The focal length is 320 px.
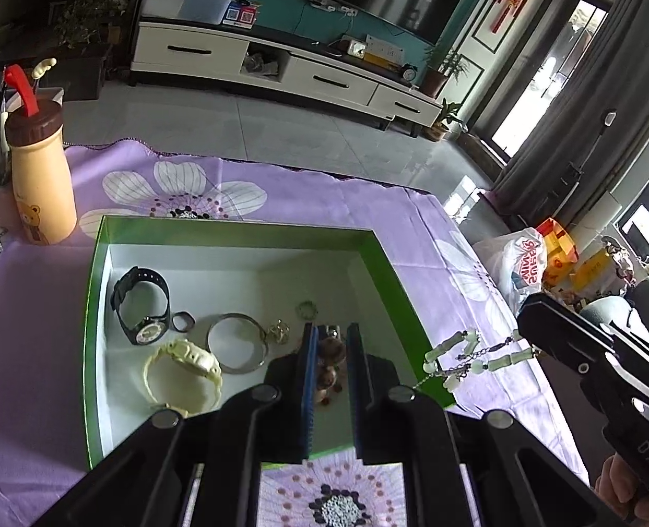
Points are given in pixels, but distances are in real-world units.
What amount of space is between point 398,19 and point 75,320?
2298 millimetres

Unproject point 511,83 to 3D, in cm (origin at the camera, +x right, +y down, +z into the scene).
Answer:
(173.6, -165.2, 224.6)

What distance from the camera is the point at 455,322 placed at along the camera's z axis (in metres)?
0.42

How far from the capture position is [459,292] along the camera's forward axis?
0.47 metres

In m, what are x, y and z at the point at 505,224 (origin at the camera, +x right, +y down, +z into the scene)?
(1.271, -0.268, 1.992)

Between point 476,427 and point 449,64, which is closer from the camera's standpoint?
point 476,427

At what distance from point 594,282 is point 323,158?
1.52 m

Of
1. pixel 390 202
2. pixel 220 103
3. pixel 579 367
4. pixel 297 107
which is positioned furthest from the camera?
pixel 297 107

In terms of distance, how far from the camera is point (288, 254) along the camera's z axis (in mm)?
339

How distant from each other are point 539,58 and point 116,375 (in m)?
3.41

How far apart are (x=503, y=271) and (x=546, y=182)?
1.33 meters

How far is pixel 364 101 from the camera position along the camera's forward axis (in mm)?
1844

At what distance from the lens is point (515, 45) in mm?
1933

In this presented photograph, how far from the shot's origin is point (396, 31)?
1.73m

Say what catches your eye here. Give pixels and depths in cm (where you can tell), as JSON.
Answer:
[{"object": "tan bottle", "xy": [40, 176]}, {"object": "black watch", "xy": [141, 306], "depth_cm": 26.3}, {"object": "silver bangle", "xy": [236, 343]}, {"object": "brown wooden bead bracelet", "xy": [332, 352]}, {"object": "cream watch", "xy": [187, 376], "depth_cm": 23.9}, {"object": "green box", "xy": [95, 285], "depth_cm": 19.7}]

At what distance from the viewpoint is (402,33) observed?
5.738 ft

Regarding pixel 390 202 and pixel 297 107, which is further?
pixel 297 107

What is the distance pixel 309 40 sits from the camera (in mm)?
1627
